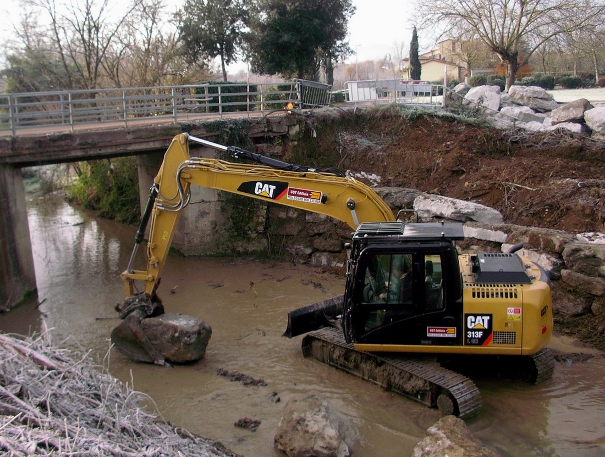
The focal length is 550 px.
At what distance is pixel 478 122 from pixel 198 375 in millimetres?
10786

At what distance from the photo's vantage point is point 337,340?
8.41 meters

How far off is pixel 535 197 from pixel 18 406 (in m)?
10.9

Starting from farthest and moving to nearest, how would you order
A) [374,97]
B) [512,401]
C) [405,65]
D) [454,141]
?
[405,65] > [374,97] > [454,141] > [512,401]

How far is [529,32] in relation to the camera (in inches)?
876

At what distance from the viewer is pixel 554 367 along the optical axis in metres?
8.02

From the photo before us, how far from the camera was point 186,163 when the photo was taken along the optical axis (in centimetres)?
925

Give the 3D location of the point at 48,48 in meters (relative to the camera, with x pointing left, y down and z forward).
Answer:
(10.93, -7.76, 23.81)

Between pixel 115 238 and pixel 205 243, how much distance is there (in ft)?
16.0

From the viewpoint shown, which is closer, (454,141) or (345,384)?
(345,384)

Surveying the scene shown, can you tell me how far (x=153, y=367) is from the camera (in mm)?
8836

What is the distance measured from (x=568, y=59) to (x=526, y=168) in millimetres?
19124

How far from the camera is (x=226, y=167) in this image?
9297 mm

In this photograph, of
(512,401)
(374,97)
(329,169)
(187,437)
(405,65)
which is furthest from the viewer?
(405,65)

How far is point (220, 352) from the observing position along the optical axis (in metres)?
9.43

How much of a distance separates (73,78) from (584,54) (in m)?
21.7

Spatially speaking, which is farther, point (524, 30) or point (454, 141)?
point (524, 30)

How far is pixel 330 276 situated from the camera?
1321 cm

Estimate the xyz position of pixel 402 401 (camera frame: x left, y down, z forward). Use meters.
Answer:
(-1.35, 2.33, 7.47)

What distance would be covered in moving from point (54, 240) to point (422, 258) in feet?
49.0

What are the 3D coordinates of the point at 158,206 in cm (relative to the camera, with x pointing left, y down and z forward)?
(243, -38, 938)

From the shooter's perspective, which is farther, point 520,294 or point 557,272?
point 557,272

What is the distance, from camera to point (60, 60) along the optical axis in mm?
24781
